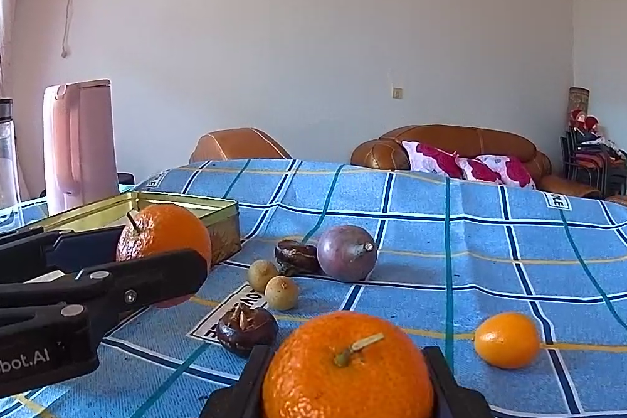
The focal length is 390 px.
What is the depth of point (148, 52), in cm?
205.1
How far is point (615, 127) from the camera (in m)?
3.284
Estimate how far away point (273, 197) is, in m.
0.519
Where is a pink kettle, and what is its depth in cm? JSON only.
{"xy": [79, 154], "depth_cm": 47.2}
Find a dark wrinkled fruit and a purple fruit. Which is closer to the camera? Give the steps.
Dark wrinkled fruit: pixel (243, 329), depth ≈ 22.5 cm
Purple fruit: pixel (347, 250), depth ≈ 31.6 cm
Comparison: 22.5 < 31.6
Closer to the camera: dark wrinkled fruit
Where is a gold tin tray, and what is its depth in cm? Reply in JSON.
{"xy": [219, 213], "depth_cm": 36.1}
